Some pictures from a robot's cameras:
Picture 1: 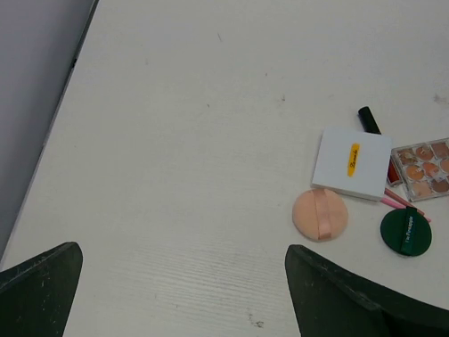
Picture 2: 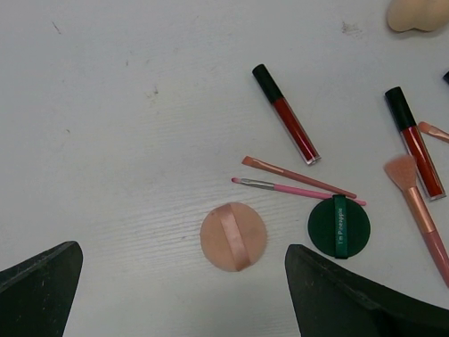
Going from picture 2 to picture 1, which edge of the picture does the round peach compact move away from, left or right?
left
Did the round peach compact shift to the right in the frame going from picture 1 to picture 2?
no
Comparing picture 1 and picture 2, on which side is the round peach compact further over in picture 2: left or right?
left
